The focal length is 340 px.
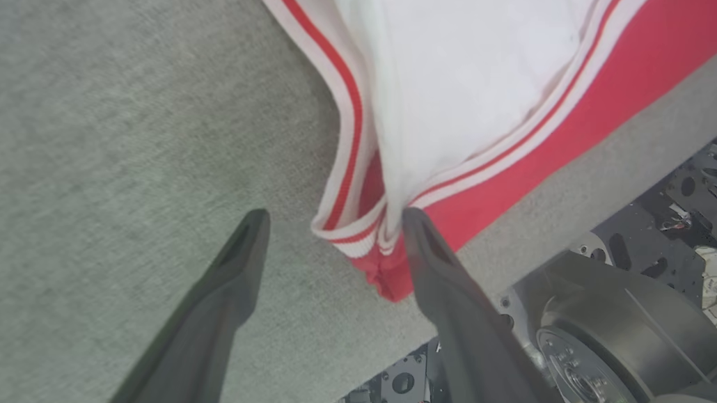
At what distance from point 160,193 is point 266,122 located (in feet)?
0.131

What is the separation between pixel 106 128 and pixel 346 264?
88mm

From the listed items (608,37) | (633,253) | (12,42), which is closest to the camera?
(12,42)

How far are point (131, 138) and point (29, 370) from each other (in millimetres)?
88

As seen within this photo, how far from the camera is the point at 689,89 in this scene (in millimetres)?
158

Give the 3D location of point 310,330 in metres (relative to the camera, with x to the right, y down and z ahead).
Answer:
(-0.019, 0.050, 0.132)

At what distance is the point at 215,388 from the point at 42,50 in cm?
10.1

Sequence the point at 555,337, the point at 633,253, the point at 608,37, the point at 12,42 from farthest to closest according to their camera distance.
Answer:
the point at 633,253, the point at 555,337, the point at 608,37, the point at 12,42

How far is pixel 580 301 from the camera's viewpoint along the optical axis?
372 mm

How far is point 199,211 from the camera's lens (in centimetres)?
10.8

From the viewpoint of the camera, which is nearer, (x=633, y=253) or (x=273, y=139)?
(x=273, y=139)

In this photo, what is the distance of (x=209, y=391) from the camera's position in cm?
6.6

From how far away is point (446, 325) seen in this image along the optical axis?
0.073 metres

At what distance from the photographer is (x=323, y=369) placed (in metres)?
0.142

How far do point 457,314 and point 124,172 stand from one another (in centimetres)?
10.1

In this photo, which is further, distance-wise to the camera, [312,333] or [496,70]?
[312,333]

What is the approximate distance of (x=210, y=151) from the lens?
0.105 metres

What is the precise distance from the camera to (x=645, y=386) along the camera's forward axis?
28.5cm

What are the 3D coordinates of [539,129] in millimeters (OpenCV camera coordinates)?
(62, -25, 117)

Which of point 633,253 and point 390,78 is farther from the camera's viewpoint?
point 633,253

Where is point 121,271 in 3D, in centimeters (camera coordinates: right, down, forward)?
(-7.6, 2.3, 10.7)

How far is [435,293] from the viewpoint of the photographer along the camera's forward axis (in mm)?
79

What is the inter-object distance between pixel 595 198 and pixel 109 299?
20.5 centimetres
